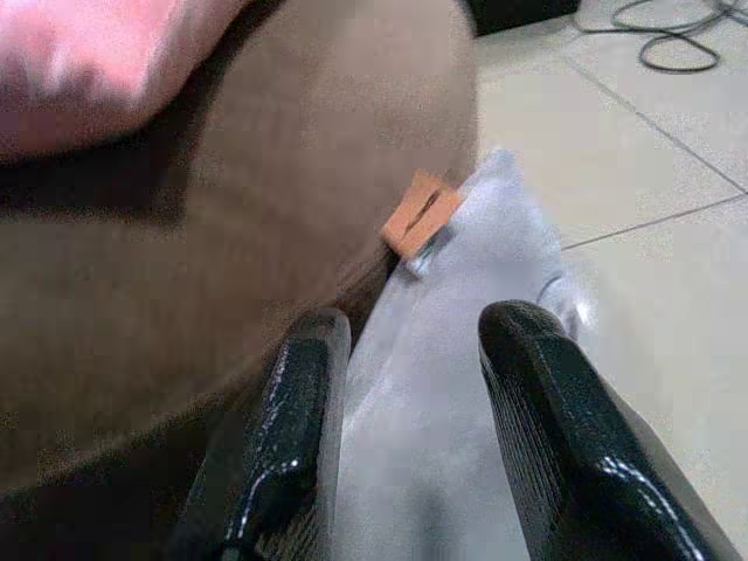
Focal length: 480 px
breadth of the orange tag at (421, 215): 4.8 centimetres
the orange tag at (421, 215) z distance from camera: 27.2 centimetres
